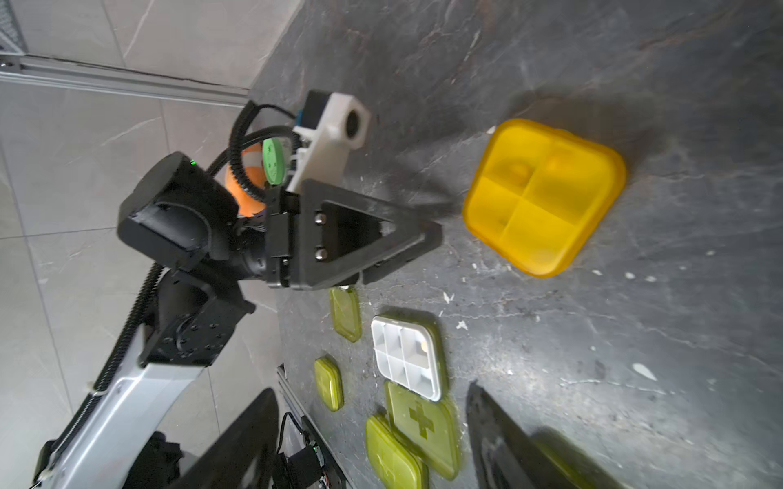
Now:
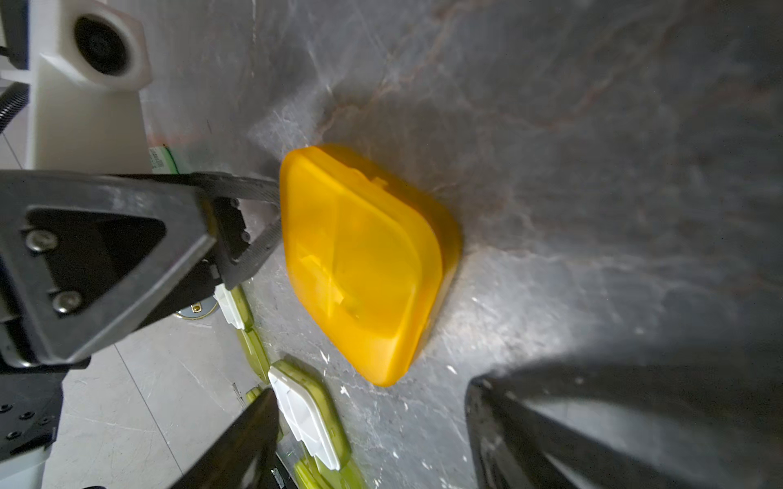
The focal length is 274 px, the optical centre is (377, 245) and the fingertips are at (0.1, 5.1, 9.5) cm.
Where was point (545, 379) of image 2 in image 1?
[681, 259]
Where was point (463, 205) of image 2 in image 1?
[634, 153]
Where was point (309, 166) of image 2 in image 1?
[523, 128]
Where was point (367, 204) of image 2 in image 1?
[573, 147]
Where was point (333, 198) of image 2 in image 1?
[536, 149]
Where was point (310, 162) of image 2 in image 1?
[525, 125]
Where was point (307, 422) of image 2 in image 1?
[417, 354]
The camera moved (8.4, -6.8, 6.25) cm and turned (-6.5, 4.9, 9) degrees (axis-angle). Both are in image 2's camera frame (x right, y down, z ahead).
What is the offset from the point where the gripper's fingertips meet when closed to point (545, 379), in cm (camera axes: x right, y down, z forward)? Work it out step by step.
In image 1: (681, 259)
Lens distortion: small
Without the rotation = (681, 259) rotated by (6.5, -4.9, -9) degrees = (632, 186)
Shift in y = 186 − 379 = -193 px
Pixels from centre = 186 − 245 = -59 px
Depth = (focal length × move down − pixels from centre × move ahead) / shift = (274 × (-6.8) − (-59) × 6.25) / (-193) = (-1863.2 − (-368.75)) / (-193) = -1494.45 / (-193) = 7.7 cm
Right of the camera ≈ 4.7 cm
Down from the camera ≈ 3.6 cm
Offset = (right, down, depth) − fingertips = (4.7, 3.6, 7.7) − (0.1, 5.1, 9.5) = (4.6, -1.5, -1.8) cm
Between the fingers? no
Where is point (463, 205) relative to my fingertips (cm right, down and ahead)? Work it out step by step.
In image 1: (634, 153)
Lens distortion: small
Without the rotation = (634, 153) rotated by (6.5, -4.9, -9) degrees = (586, 88)
Shift in x = 586 − 463 = 123 px
Pixels from centre = 586 − 377 = 209 px
Depth = (focal length × move right − pixels from centre × move ahead) / shift = (274 × 8.4 − 209 × 6.25) / 123 = (2301.6 − 1306.25) / 123 = 995.35 / 123 = 8.1 cm
Right of the camera = (x − centre x) × depth / focal length = (463 − 377) × 8.1 / 274 = 2.5 cm
Down from the camera = (y − centre y) × depth / focal length = (205 − 245) × 8.1 / 274 = -1.2 cm
Offset = (right, down, depth) − fingertips = (2.5, -1.2, 8.1) − (0.1, 5.1, 9.5) = (2.4, -6.3, -1.4) cm
Between the fingers? no
